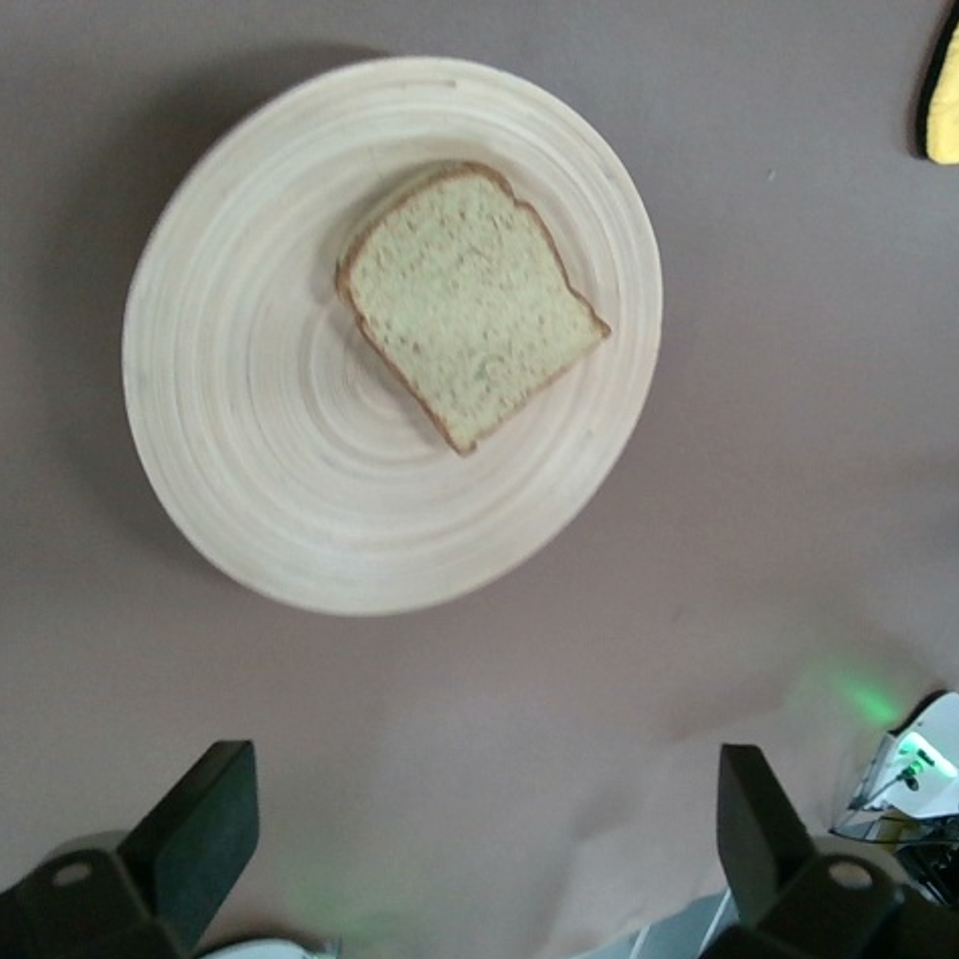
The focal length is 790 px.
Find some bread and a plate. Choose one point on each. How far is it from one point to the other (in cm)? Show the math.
Bread: pixel (452, 274), depth ≈ 40.4 cm
Plate: pixel (298, 466), depth ≈ 42.8 cm
Offset in the image plane ≈ 13.1 cm
Depth offset = 42.8 - 40.4 = 2.4 cm
Total distance = √(offset in the image plane² + depth offset²) = √(13.1² + 2.4²) = 13.3 cm
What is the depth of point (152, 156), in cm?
34.4
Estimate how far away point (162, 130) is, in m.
0.341
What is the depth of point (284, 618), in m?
0.496
